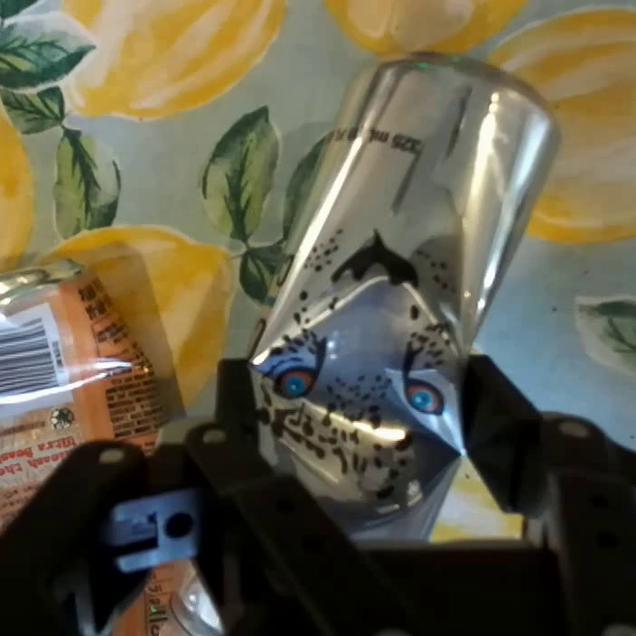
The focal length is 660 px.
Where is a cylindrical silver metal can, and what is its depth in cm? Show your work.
Location: (443, 137)
Edges: (285, 259), (482, 318)
Apparent size = √((482 − 285)² + (318 − 259)²) = 206 px
Physical size ≈ 4.8 cm
Distance from the camera = focal length × physical size / apparent size = 660 × 4.8 / 206 = 15.4 cm
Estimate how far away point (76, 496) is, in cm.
10.4
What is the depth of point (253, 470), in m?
0.112
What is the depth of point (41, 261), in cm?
22.4
